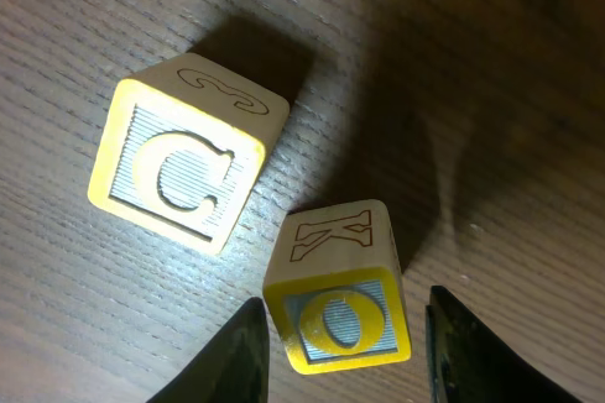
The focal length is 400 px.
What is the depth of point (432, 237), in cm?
11.7
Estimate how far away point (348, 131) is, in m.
0.10
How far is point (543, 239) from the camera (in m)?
0.12
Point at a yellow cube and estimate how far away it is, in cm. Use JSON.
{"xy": [196, 120], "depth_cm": 7.4}
